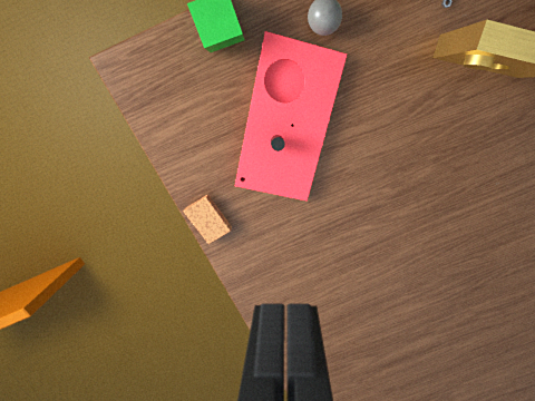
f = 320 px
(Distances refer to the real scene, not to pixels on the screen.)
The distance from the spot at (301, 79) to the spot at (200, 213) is 0.224 metres.
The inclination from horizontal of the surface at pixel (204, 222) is 0°.
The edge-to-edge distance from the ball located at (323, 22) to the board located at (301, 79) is 0.012 metres.
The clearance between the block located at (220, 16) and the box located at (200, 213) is 0.183 metres.
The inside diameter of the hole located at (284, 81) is 0.051 metres.
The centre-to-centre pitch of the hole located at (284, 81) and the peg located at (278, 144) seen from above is 0.075 metres.
